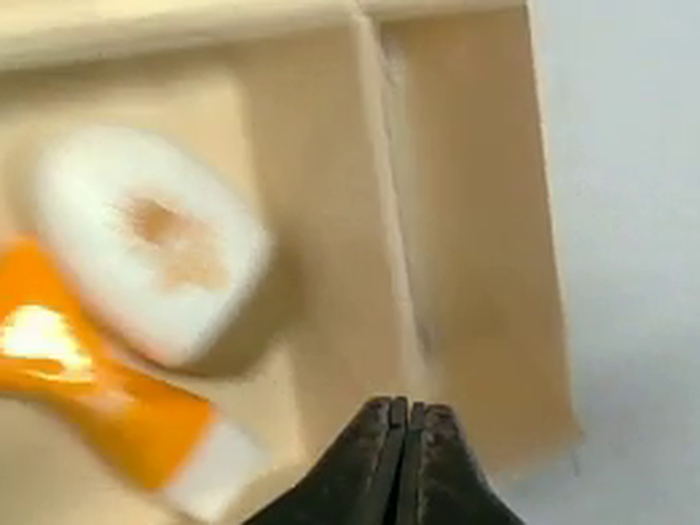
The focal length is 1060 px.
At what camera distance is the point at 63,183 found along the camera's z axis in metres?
0.315

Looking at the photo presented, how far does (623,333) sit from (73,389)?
298 mm

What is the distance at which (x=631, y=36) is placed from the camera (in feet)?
1.666

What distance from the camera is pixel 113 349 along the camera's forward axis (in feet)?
1.073

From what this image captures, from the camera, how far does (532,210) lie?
0.383 m

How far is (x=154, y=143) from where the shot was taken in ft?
1.093

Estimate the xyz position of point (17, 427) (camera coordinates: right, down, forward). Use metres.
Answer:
(-0.100, 0.050, 0.328)

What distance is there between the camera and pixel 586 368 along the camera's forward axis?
1.645 ft

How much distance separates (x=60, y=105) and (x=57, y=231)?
1.64 inches

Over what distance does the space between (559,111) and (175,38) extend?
0.241m

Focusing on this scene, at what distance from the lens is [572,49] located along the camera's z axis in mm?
481

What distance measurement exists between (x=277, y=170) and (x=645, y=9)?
0.238 meters

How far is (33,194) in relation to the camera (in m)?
0.318

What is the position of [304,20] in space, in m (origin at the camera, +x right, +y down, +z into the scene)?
(-0.012, -0.068, 0.303)

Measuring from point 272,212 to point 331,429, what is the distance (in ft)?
0.273

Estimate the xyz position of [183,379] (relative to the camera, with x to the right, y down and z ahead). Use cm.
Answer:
(-5.5, 4.0, 36.0)

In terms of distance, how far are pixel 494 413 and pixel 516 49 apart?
141mm

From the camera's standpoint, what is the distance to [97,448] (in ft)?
1.125
